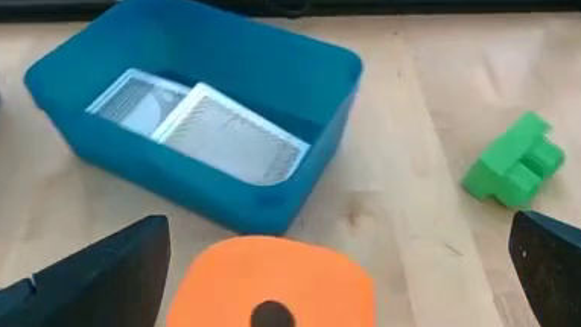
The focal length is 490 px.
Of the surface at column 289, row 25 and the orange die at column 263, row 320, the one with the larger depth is the surface at column 289, row 25.
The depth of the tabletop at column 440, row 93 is 15 inches.
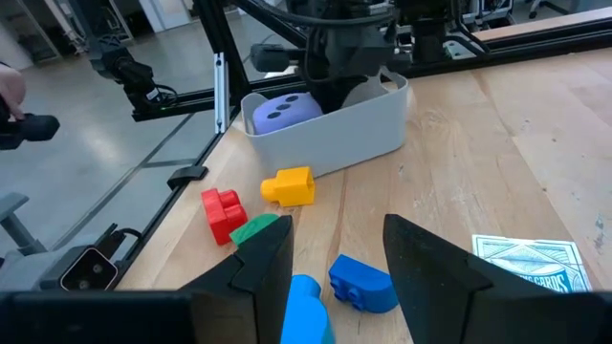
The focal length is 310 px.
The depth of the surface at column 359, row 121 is 13 inches.
